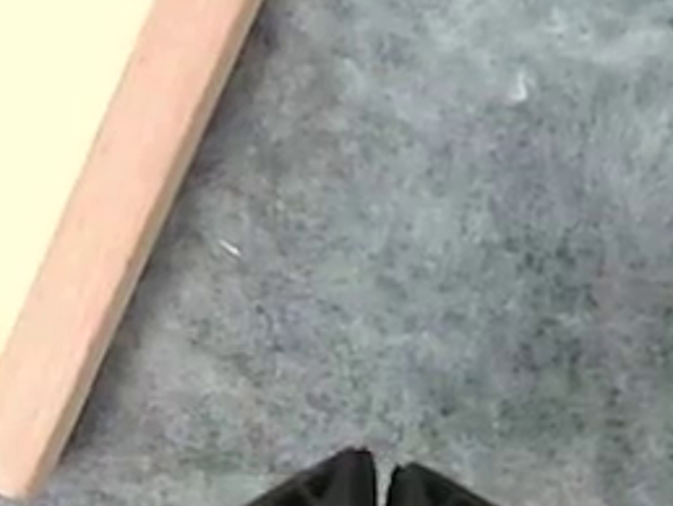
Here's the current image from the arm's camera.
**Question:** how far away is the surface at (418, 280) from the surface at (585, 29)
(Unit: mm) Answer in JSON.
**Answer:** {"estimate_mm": 38}

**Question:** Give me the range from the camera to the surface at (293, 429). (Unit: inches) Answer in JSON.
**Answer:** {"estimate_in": 6.0}

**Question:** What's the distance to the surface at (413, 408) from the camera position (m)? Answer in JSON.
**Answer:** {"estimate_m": 0.151}

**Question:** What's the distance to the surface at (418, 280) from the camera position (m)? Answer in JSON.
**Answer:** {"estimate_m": 0.150}

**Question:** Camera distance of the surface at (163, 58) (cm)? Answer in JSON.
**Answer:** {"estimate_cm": 14.6}

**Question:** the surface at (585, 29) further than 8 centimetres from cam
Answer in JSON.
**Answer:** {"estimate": true}

